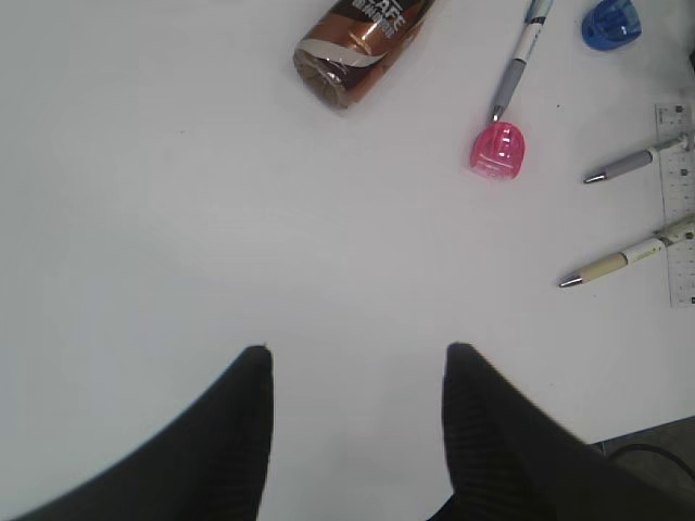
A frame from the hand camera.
Q1. If someone looks at a mirrored copy of this photo, which side, left or right, should they search for the grey pen at (510,76)?
A1. left

Q2. If the robot pushed the grey pen at (510,76) sideways toward the bottle at (361,38), would it push to the left or right, as seen by the camera?
A2. left

Q3. If arms enter from the left and right edges of the photo and the nearer arm always does the grasp, should the left arm take the ruler at (674,116)?
A3. no

Q4. Does a push to the left in the image carry the ruler at (674,116) away from or toward the bottle at (361,38)?
A4. toward

